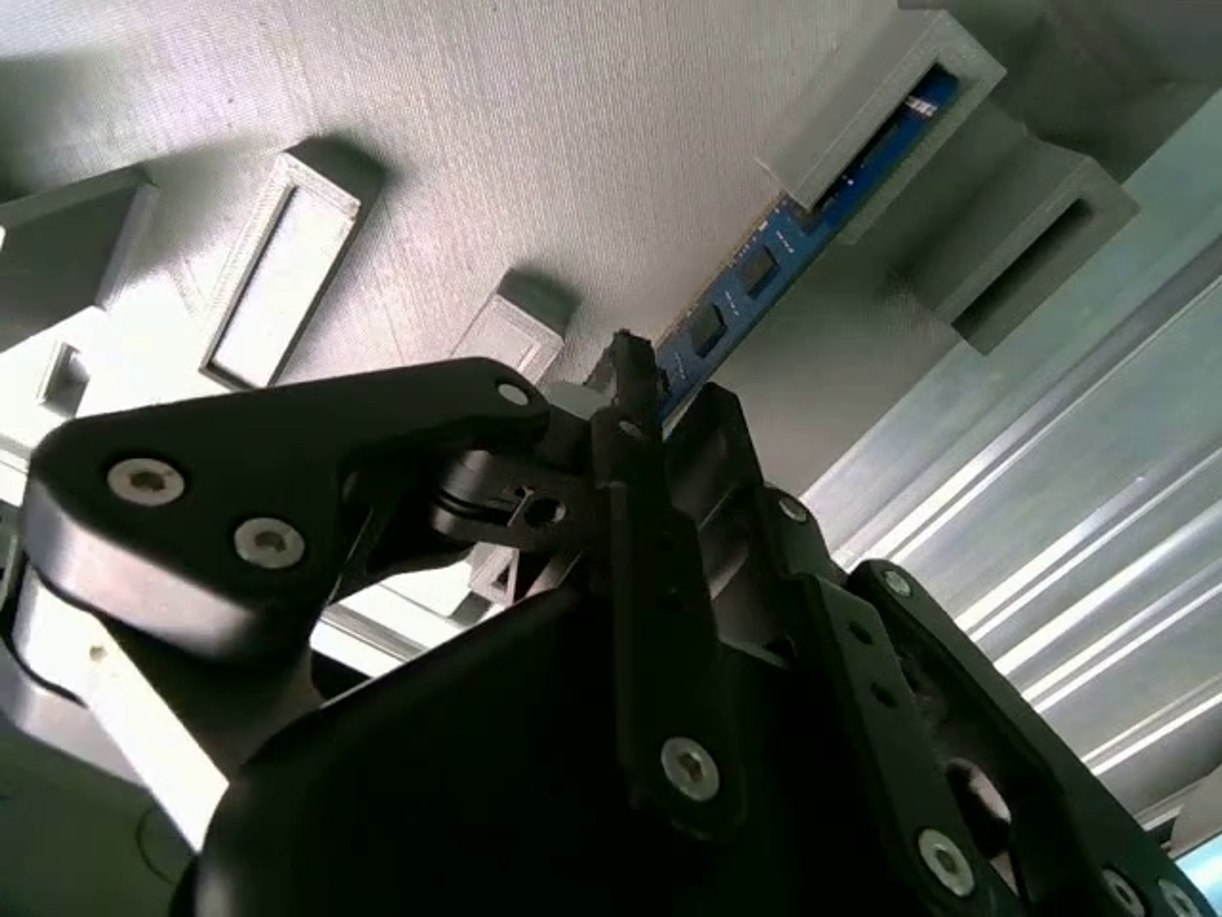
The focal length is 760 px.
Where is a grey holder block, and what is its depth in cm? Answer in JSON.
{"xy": [982, 272], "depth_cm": 13.6}
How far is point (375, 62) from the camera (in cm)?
14.1
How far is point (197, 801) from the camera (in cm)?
6.2
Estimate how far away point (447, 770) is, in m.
0.064
